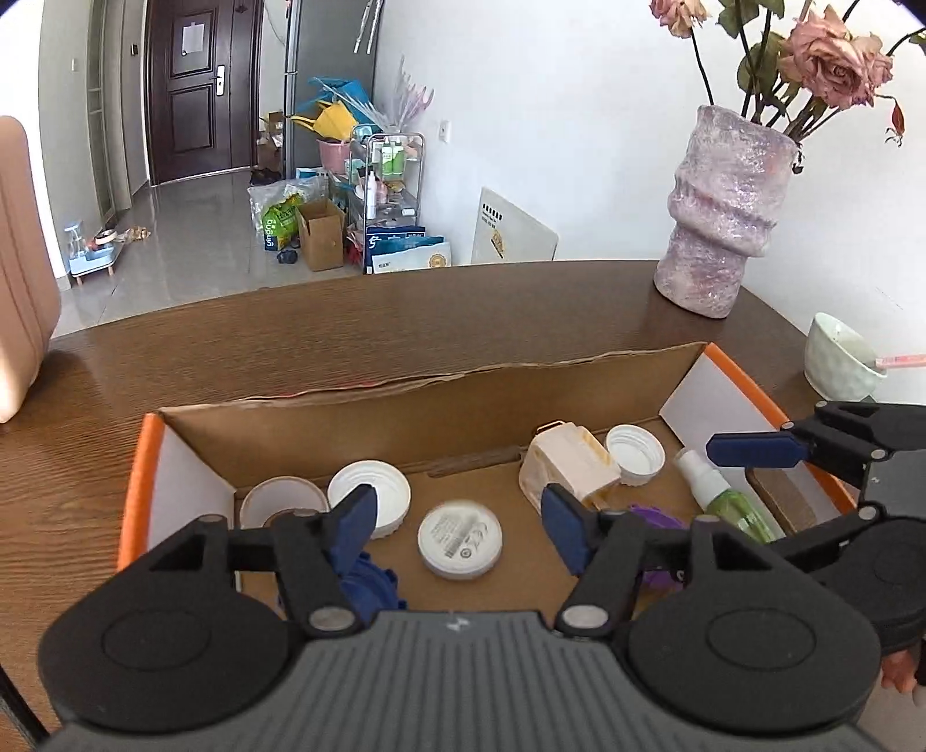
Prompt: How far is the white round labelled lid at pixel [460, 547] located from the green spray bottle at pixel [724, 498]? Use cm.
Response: Around 15.2 centimeters, point to point.

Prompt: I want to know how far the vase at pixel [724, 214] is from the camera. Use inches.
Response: About 14.3 inches from the camera.

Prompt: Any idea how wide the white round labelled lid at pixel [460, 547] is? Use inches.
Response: About 1.6 inches across.

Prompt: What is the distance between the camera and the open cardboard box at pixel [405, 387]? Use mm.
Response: Roughly 194 millimeters.

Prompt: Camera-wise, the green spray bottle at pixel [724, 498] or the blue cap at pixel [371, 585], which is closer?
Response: The nearer one is the blue cap.

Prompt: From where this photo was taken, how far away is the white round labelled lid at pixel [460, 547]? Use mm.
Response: It's roughly 194 millimeters from the lens.

